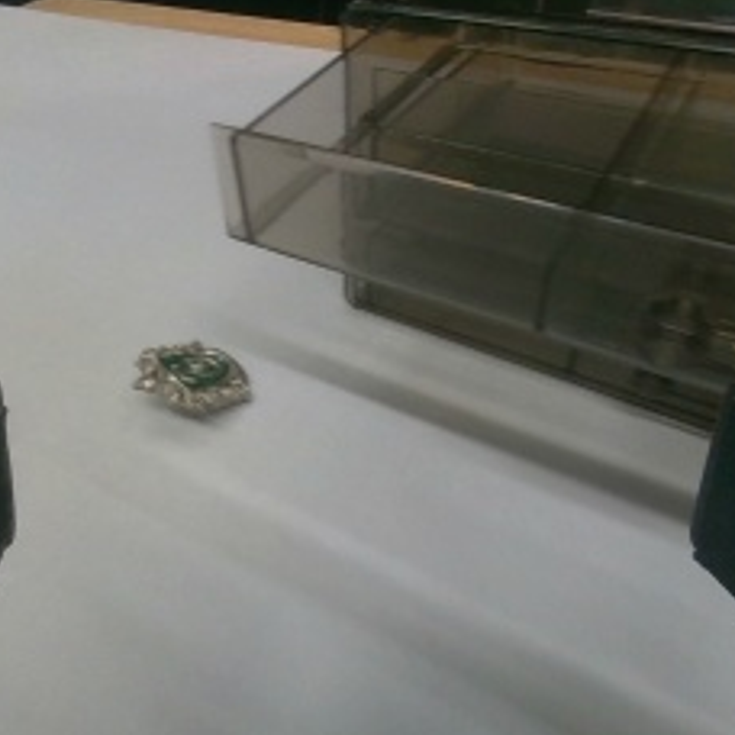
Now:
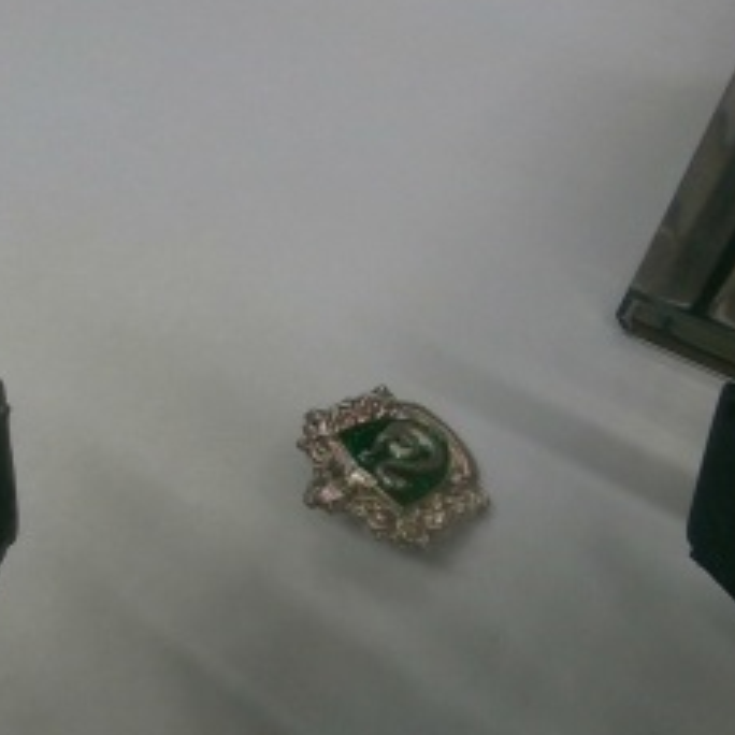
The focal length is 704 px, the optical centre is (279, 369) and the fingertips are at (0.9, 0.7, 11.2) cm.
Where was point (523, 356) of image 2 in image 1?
[287, 321]
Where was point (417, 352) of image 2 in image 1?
[222, 323]
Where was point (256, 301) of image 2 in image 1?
[126, 300]
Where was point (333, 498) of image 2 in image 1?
[150, 385]
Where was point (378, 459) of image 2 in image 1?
[181, 370]
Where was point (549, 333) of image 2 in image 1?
[305, 309]
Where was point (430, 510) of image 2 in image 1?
[207, 393]
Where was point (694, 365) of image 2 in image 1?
[391, 321]
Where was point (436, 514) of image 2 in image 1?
[211, 394]
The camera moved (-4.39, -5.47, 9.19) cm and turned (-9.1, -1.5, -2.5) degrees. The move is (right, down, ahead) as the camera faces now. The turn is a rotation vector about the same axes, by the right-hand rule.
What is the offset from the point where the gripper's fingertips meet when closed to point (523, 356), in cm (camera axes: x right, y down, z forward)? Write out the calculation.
In image 1: (287, 321)
Lens distortion: small
Without the rotation = (287, 321) rotated by (9.1, 1.5, 2.5) degrees = (311, 207)
Shift in x = 311 - 523 = -212 px
Pixels from centre = 311 - 279 = 32 px
Depth = (focal length * move right - pixels from centre * move ahead) / shift = (704 * (-4.39) - 32 * 9.19) / (-212) = (-3090.56 - 294.08) / (-212) = -3384.64 / (-212) = 16.0 cm
Right of the camera = (x - centre x) * depth / focal length = (523 - 279) * 16.0 / 704 = 5.5 cm
Down from the camera = (y - centre y) * depth / focal length = (356 - 369) * 16.0 / 704 = -0.3 cm
From the fingertips = (right, down, depth) - fingertips = (5.5, -0.3, 16.0) - (0.9, 0.7, 11.2) = (4.6, -1.0, 4.8) cm
Between the fingers? no
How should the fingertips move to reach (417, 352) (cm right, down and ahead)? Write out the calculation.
In image 1: (222, 323)
Lens distortion: small
Without the rotation = (222, 323) rotated by (9.1, 1.5, 2.5) degrees = (244, 207)
Shift in x = 244 - 417 = -173 px
Pixels from centre = 244 - 279 = -35 px
Depth = (focal length * move right - pixels from centre * move ahead) / shift = (704 * (-4.39) - (-35) * 9.19) / (-173) = (-3090.56 - (-321.65)) / (-173) = -2768.91 / (-173) = 16.0 cm
Right of the camera = (x - centre x) * depth / focal length = (417 - 279) * 16.0 / 704 = 3.1 cm
Down from the camera = (y - centre y) * depth / focal length = (352 - 369) * 16.0 / 704 = -0.4 cm
From the fingertips = (right, down, depth) - fingertips = (3.1, -0.4, 16.0) - (0.9, 0.7, 11.2) = (2.2, -1.1, 4.8) cm
Between the fingers? no
